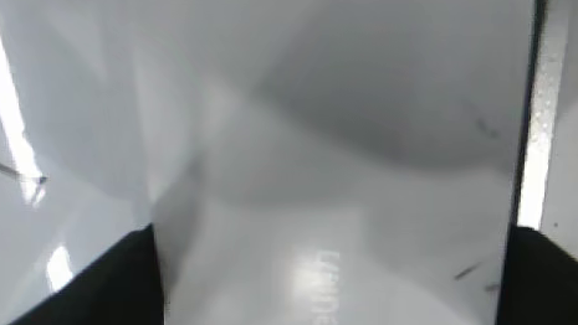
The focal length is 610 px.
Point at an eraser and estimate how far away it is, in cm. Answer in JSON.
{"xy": [330, 187], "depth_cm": 9.9}
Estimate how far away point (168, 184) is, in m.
0.10
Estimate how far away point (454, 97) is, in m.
0.09
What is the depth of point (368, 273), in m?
0.10
